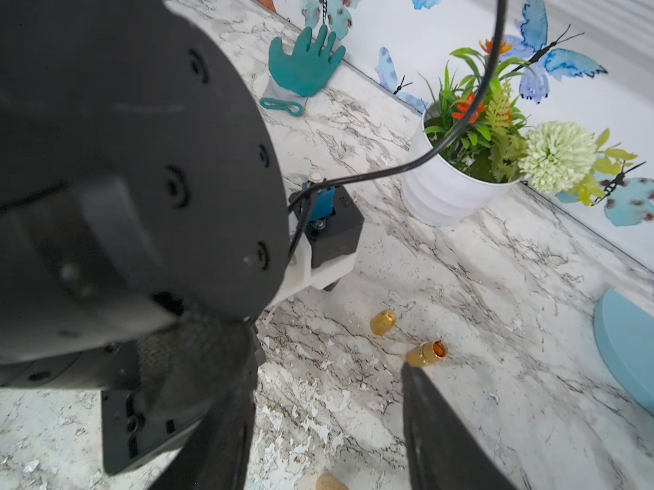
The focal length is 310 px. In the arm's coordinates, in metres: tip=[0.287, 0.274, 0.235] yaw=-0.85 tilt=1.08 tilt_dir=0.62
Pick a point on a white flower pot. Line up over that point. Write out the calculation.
White flower pot: pixel (442, 196)
Going straight down, the gripper lands at: (276, 423)
Offset right in the picture ≈ 0.165 m
Offset up in the picture ≈ 0.202 m
Picture right, in the arm's axes = (cos(yaw), sin(yaw)) = (cos(-0.85), sin(-0.85)) = (0.660, -0.751)
Picture up, in the arm's axes = (-sin(yaw), cos(yaw)) = (0.751, 0.660)
Move = offset right * picture right + offset up * picture up = 0.165 * (0.660, -0.751) + 0.202 * (0.751, 0.660) = (0.261, 0.009) m
Target = tip + move = (0.287, 0.274) + (0.261, 0.009) = (0.548, 0.283) m
Distance to move = sqrt(0.261^2 + 0.009^2) = 0.261 m
Lined up before the move (within 0.02 m)? 0.261 >= 0.02, so no
